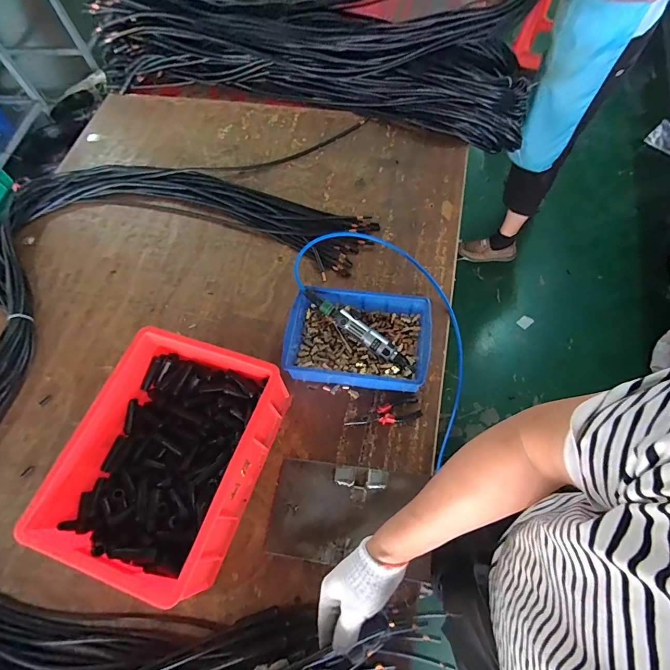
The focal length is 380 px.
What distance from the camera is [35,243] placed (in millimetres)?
1084

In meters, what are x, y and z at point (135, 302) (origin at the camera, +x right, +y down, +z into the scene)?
(-0.487, -0.076, 0.968)

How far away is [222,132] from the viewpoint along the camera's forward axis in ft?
4.054

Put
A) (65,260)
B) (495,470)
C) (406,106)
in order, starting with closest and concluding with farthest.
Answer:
1. (495,470)
2. (65,260)
3. (406,106)

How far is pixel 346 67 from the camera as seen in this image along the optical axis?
1.239m

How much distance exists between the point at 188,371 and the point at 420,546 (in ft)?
1.897

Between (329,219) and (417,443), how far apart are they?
0.612 meters

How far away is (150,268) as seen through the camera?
1.022 meters

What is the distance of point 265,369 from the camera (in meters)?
0.722

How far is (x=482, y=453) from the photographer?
0.416 m

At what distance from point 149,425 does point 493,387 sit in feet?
4.465

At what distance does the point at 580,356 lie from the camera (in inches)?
64.95

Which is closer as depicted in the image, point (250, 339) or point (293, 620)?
point (293, 620)

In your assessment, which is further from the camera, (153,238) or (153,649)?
(153,238)

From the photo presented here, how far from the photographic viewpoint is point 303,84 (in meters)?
1.267

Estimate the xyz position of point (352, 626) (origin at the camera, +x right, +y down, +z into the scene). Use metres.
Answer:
(0.022, 0.357, 0.447)

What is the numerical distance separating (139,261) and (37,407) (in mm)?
418

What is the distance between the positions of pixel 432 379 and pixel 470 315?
106.3 cm

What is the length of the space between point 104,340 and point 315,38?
1.086m

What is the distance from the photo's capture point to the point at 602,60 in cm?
113.6

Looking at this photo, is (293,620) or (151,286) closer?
(293,620)

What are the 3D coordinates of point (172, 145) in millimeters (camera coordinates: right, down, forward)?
(-492, -572, 1224)

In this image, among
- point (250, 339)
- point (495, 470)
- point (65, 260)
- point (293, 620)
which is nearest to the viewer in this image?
point (495, 470)
